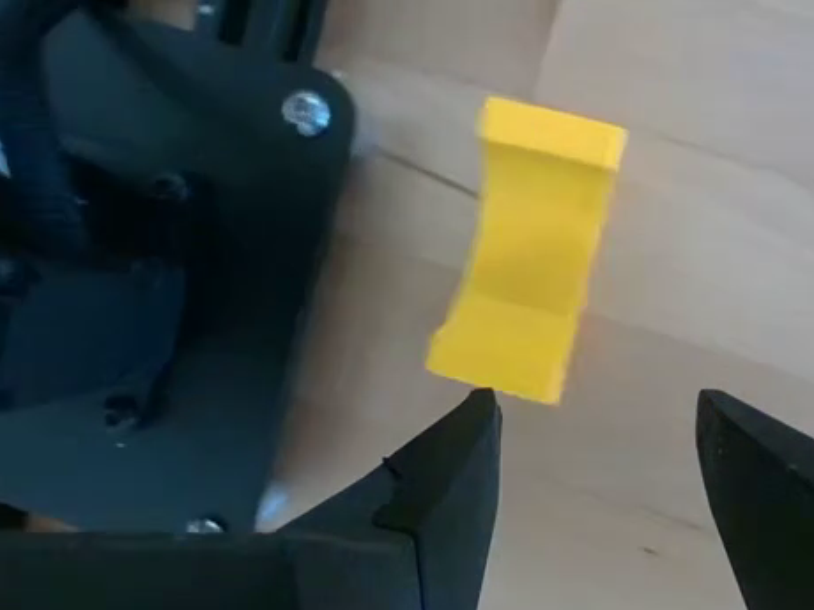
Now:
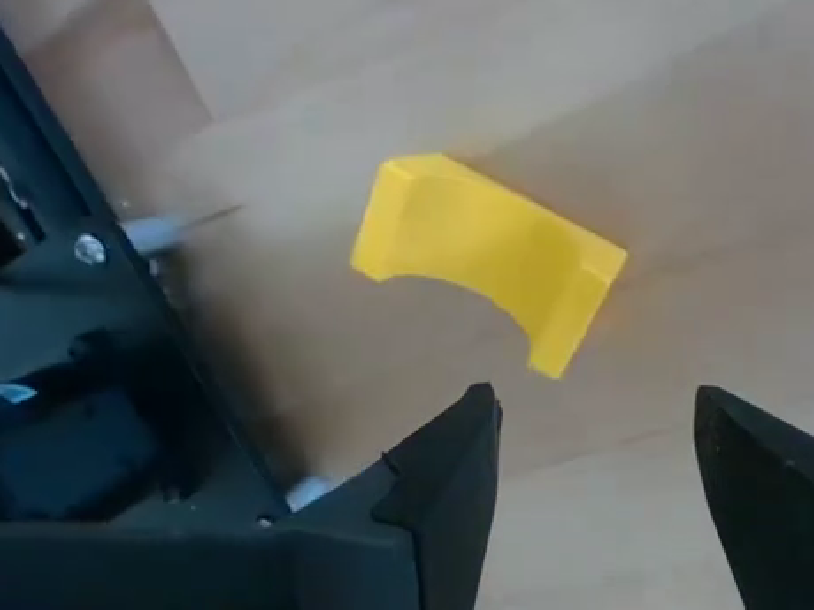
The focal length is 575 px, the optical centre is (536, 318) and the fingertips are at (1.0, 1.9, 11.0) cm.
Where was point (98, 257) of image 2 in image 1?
[306, 126]
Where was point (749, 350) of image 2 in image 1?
out of view
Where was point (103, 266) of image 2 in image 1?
[302, 137]
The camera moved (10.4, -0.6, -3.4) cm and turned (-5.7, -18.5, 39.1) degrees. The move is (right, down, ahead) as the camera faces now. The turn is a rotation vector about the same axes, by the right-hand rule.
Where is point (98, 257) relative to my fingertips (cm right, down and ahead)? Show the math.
Same point in image 1: (306, 126)
Lens distortion: small
Corrected for the turn = (306, 126) rotated by (5.7, 18.5, -39.1) degrees = (407, 205)
Disparity in x = 407 - 98 = 309 px
Pixels from centre = 407 - 536 = -129 px
Depth = (focal length × move right - pixels from centre × move ahead) / disparity = (575 × 10.4 - (-129) × (-3.4)) / 309 = (5980 - 438.6) / 309 = 5541.4 / 309 = 17.9 cm
Right of the camera ≈ -13.8 cm
Down from the camera ≈ -1.9 cm
Offset = (right, down, depth) - fingertips = (-13.8, -1.9, 17.9) - (1.0, 1.9, 11.0) = (-14.8, -3.8, 6.9) cm
Between the fingers? no
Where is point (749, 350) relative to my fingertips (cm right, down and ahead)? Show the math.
Same point in image 1: out of view, so can't triangulate
Estimated depth ≈ 15.4 cm
Right of the camera = (x - centre x) × depth / focal length = (749 - 536) × 15.4 / 575 = 5.7 cm
Down from the camera = (y - centre y) × depth / focal length = (350 - 318) × 15.4 / 575 = 0.9 cm
Offset = (right, down, depth) - fingertips = (5.7, 0.9, 15.4) - (1.0, 1.9, 11.0) = (4.7, -1.0, 4.4) cm
Between the fingers? no
